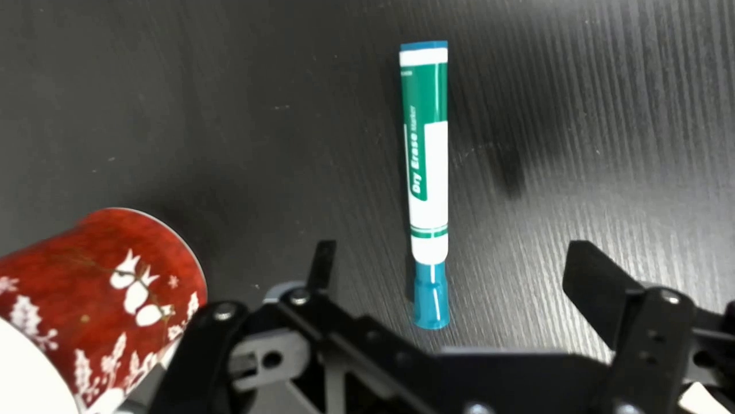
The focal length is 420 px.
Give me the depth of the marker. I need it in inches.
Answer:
Roughly 7.2 inches from the viewpoint.
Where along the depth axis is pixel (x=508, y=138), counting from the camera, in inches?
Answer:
The camera is 7.4 inches from pixel (x=508, y=138).
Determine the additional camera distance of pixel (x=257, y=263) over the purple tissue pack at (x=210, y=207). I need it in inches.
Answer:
I'd need a view that shows the purple tissue pack, and this one doesn't.
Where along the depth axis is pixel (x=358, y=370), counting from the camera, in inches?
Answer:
The camera is 3.4 inches from pixel (x=358, y=370).
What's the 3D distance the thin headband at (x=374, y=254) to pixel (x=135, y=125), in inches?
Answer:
I don't see the thin headband anywhere in the frame.
